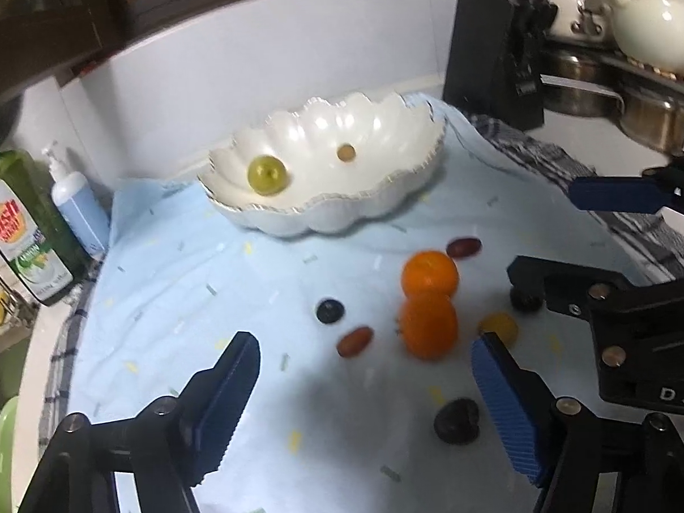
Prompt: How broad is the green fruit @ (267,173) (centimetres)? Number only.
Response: 5.2

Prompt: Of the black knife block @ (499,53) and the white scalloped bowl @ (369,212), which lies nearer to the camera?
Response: white scalloped bowl

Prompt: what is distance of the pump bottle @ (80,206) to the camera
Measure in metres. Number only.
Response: 0.350

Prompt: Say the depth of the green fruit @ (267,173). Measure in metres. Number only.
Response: 0.390

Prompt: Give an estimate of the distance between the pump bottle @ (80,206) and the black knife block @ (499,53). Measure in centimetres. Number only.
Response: 59.6

